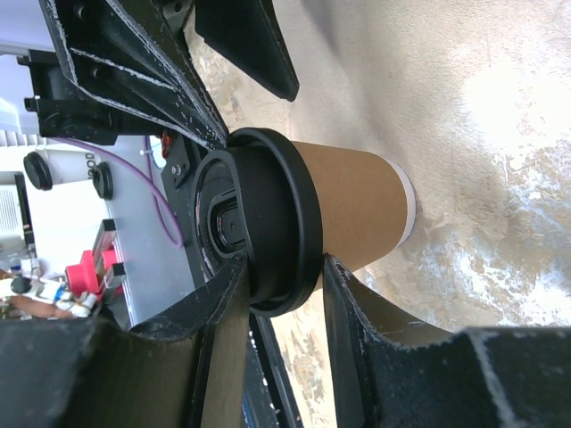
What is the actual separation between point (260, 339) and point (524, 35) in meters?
0.326

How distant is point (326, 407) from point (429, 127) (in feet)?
0.766

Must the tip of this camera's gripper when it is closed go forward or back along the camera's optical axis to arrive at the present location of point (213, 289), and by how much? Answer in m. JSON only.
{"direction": "back", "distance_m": 0.048}

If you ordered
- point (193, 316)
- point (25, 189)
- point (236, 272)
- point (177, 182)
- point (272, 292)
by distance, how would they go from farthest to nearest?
1. point (25, 189)
2. point (177, 182)
3. point (272, 292)
4. point (236, 272)
5. point (193, 316)

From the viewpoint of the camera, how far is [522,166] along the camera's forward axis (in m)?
0.152

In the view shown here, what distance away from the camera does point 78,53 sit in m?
0.152

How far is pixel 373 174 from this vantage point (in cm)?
17.7

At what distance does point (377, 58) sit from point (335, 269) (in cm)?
14.3

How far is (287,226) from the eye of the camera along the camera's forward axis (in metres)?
0.137

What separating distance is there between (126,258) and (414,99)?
74.3 cm

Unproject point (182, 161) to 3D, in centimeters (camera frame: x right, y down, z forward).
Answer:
(-13.5, -7.1, 43.1)

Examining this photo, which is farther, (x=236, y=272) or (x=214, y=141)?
(x=214, y=141)

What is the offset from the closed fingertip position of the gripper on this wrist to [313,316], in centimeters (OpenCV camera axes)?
(1.9, 6.2, 13.6)

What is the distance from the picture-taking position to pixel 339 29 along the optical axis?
224 mm

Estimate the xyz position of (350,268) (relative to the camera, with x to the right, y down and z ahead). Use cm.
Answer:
(2.7, 2.3, 16.7)

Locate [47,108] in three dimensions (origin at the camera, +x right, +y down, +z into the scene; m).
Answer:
(-0.240, -0.109, 0.340)

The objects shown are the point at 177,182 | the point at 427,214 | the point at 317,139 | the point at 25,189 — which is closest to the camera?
the point at 427,214

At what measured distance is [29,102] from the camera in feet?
1.100

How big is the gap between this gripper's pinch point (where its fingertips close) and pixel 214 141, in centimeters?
6.8

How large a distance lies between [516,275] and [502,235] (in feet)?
0.063

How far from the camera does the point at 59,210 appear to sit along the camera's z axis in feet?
7.127

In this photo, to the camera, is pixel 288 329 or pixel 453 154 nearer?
pixel 453 154

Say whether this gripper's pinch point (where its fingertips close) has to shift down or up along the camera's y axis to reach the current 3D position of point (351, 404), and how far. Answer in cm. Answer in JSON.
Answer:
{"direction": "down", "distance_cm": 2.2}

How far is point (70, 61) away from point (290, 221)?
0.403 feet

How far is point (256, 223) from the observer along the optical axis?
0.132m

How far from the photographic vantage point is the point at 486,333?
0.109ft

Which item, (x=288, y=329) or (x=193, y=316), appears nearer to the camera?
(x=193, y=316)
